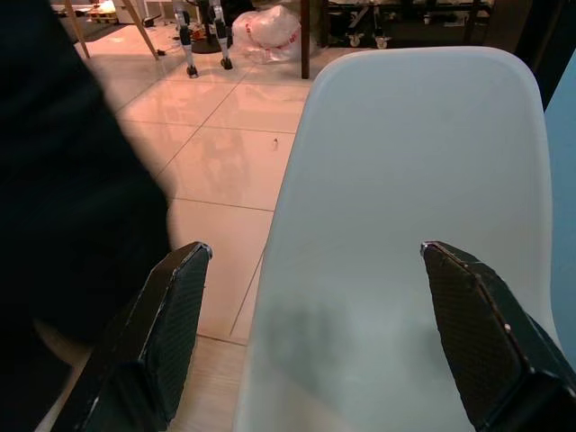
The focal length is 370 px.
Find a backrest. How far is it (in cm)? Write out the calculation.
Pixel: (424, 171)
Edge pixels: (267, 239), (552, 239)
Size in the image = 552 - 267 = 285 px
Actual size ≈ 31.3 cm
Distance = focal length · actual size / size in the image = 370 · 31.3 / 285 = 40.6 cm
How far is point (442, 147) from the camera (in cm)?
40.1
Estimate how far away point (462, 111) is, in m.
0.385
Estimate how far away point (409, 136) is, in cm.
40.0
